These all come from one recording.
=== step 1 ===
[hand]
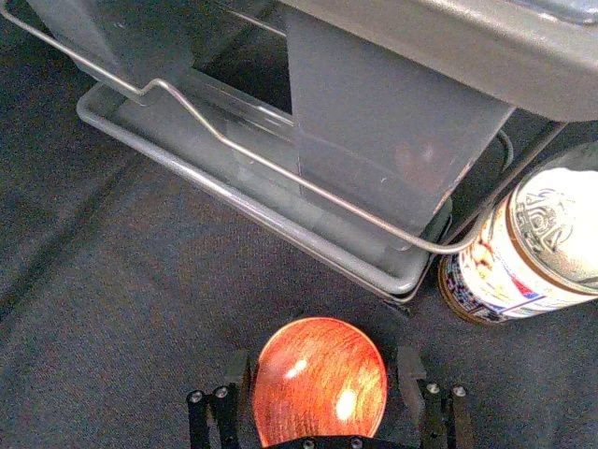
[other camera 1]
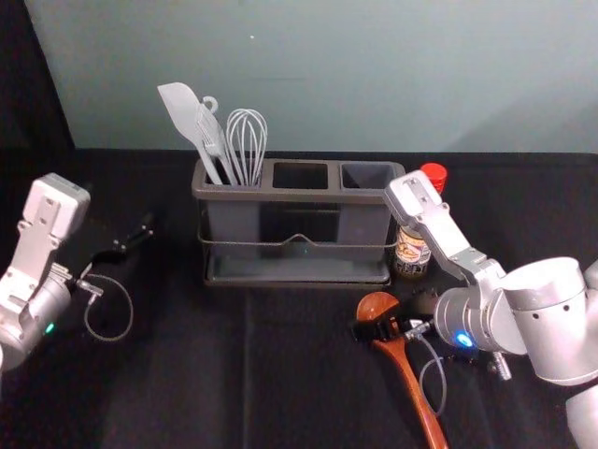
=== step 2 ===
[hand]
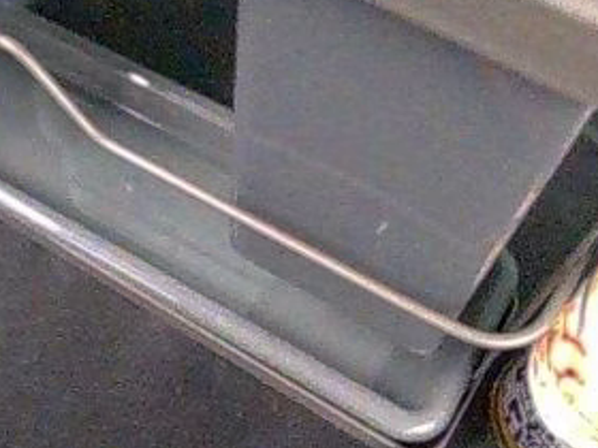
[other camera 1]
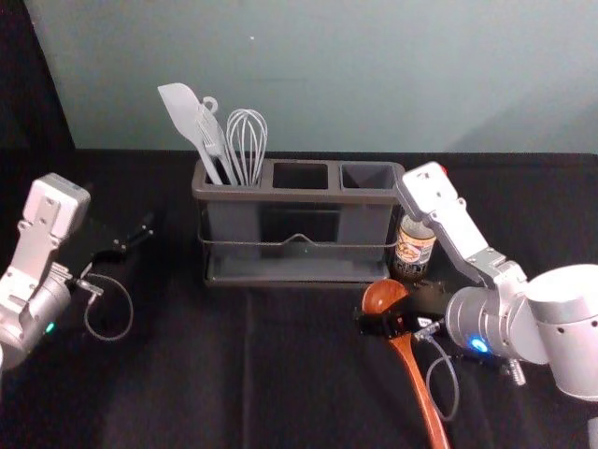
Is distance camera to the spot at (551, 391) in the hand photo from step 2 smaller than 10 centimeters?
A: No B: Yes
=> A
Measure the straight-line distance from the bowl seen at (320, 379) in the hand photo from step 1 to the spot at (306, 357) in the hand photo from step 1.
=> 1.1 centimeters.
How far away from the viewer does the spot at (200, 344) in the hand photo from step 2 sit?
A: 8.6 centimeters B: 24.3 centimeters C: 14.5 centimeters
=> B
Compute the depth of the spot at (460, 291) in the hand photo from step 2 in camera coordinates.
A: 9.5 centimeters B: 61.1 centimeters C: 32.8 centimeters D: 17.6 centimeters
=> D
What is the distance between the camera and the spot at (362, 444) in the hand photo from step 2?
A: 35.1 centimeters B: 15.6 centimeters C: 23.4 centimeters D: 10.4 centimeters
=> C
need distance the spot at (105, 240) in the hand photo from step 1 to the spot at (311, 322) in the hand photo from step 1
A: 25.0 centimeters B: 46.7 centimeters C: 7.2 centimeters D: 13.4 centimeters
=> D
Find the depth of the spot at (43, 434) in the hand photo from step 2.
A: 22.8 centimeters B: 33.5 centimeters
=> A
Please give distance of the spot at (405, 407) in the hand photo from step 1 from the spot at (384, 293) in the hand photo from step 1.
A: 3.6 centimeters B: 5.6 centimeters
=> B
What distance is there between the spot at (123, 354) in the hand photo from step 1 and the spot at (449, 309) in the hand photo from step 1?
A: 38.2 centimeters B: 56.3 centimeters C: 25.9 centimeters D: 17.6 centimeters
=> D
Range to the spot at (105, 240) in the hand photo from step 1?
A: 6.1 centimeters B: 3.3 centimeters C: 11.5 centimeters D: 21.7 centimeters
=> D
